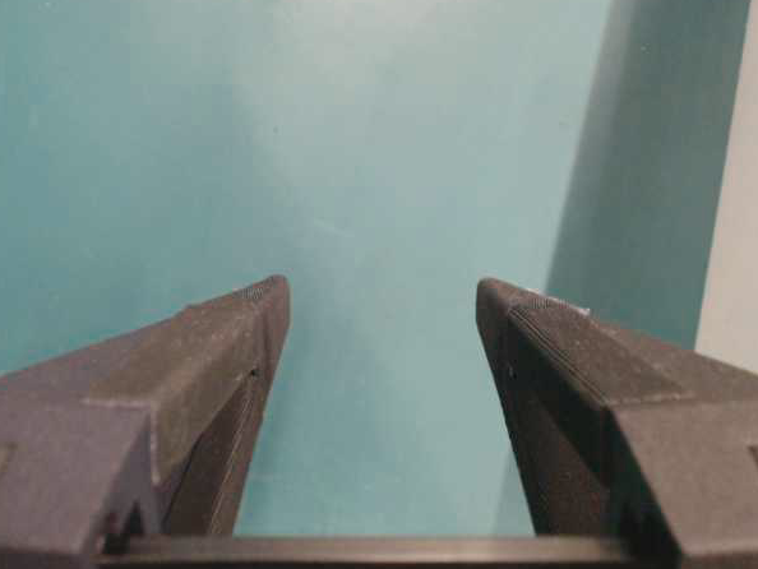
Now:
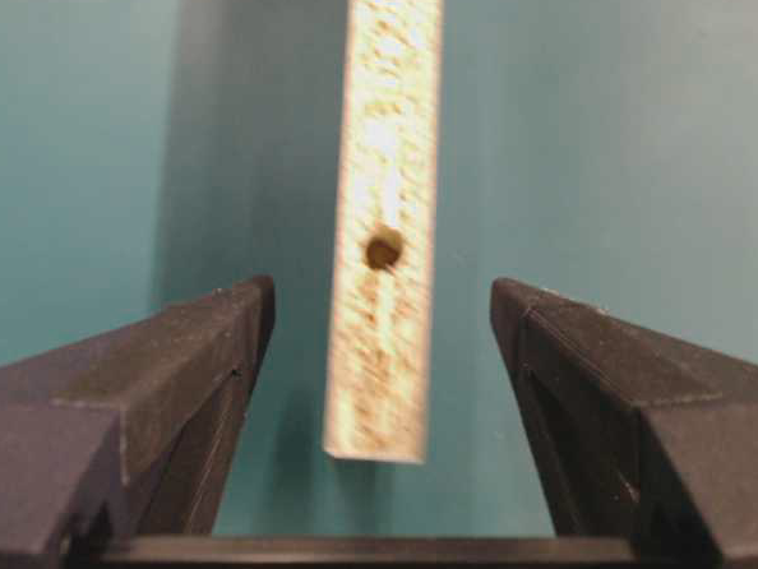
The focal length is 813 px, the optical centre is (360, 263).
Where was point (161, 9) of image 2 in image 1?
[578, 84]
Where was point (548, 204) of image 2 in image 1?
out of view
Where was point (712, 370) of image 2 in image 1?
on the gripper
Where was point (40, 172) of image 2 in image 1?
[469, 189]
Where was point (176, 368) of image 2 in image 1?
on the gripper
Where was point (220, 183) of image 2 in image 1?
[610, 226]
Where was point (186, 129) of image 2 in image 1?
[588, 179]
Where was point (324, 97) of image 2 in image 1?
[700, 176]
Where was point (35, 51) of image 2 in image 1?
[476, 97]
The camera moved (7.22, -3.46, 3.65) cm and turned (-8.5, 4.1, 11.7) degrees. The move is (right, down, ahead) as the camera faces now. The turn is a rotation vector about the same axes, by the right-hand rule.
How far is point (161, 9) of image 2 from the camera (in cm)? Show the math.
Match in image 1: (578, 84)
Lens distortion: small
With the camera's turn undone = (578, 84) rotated by (8.5, -4.1, -11.7) degrees = (472, -80)
Parallax in x = 472 - 161 = 311 px
Pixels from centre = 472 - 360 = 112 px
Depth = (focal length * move right - pixels from centre * move ahead) / parallax = (813 * 7.22 - 112 * 3.65) / 311 = (5869.86 - 408.8) / 311 = 5461.06 / 311 = 17.6 cm
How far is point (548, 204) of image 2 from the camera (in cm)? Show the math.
Match in image 1: out of view, so can't triangulate
Depth ~ 17.8 cm
